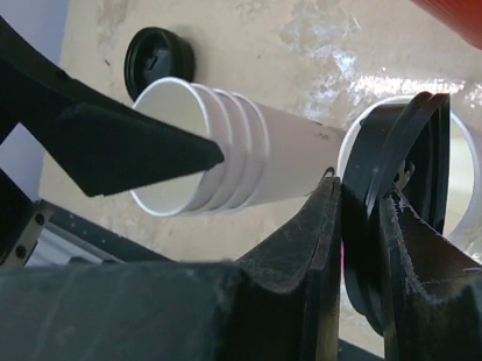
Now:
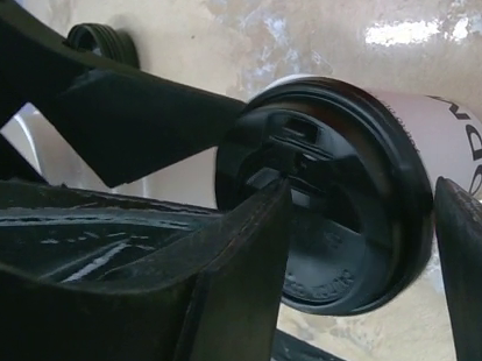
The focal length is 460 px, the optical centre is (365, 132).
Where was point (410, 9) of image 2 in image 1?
[466, 69]
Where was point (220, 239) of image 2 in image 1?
on the gripper
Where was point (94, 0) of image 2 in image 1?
[157, 8]
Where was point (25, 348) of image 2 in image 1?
on the gripper
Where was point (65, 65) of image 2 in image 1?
moved
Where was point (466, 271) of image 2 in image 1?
on the gripper
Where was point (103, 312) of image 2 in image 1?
on the gripper
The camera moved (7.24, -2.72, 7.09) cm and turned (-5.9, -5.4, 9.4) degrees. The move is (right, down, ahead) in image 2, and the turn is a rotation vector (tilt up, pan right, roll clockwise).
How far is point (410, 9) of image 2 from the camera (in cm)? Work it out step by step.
Match in image 1: (466, 69)
Lens distortion: small
Corrected for the turn = (466, 69) rotated by (5.9, 5.4, -9.4) degrees = (499, -2)
Parallax in x = 499 - 410 = 89 px
Pixels from centre = 499 - 365 = 134 px
Depth = (focal length · move right - pixels from centre · move ahead) / parallax = (460 · 7.24 - 134 · 7.09) / 89 = (3330.4 - 950.06) / 89 = 2380.34 / 89 = 26.7 cm
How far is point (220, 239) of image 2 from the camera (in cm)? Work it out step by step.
Match in image 1: it moves with the camera, so can't triangulate
Depth by eye ≈ 9.2 cm
